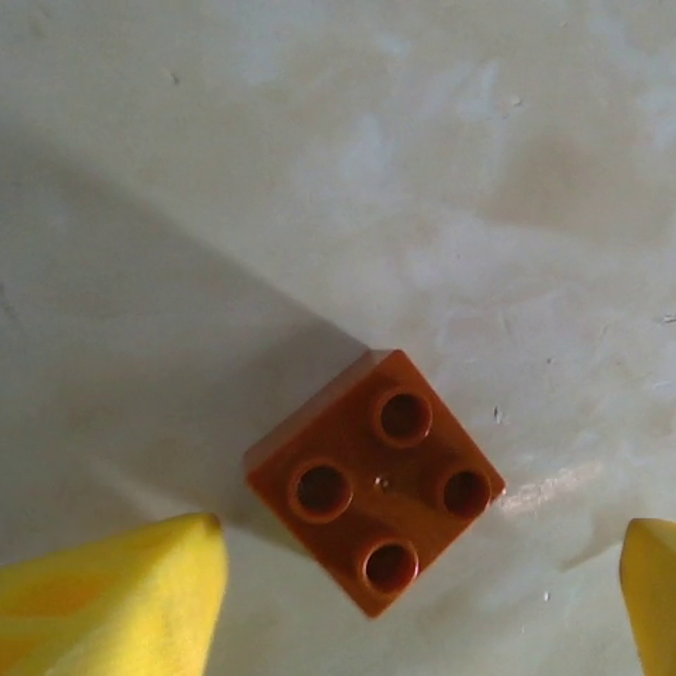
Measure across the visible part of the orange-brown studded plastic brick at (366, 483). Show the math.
True size: about 3.0 cm
Edge pixels: (303, 542), (447, 410)
Apparent size = sqrt((447 - 303)^2 + (542 - 410)^2) = 195 px
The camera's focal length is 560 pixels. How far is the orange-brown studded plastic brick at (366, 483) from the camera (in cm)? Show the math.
Depth = focal length * true size / apparent size = 560 * 3.0 / 195 = 8.6 cm
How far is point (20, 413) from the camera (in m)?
0.089
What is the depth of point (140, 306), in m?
0.094
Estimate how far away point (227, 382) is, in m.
0.099
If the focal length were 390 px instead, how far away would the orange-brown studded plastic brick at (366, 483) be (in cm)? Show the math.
Depth = focal length * true size / apparent size = 390 * 3.0 / 195 = 6.0 cm
